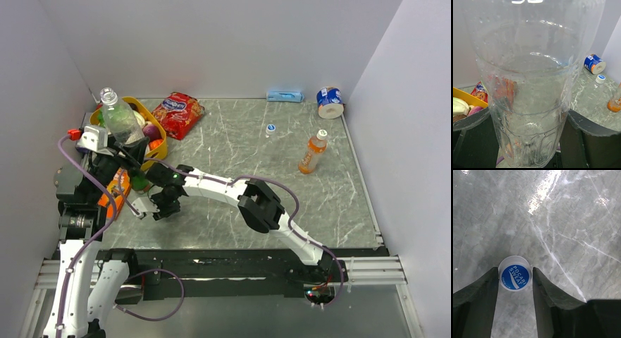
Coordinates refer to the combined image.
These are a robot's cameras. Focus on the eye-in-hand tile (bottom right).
### Range to the blue bottle cap @ (514, 273) in cm?
14.2

### Range to the point at (585, 296) in cm?
18.9

### Range to the point at (542, 232) in cm?
15.5

### Range to the point at (563, 228) in cm?
15.8

### Range to the point at (514, 234) in cm?
15.0

### Range to the point at (475, 265) in cm?
15.2

### What's the camera depth reading for the point at (549, 283) in cm?
10.4

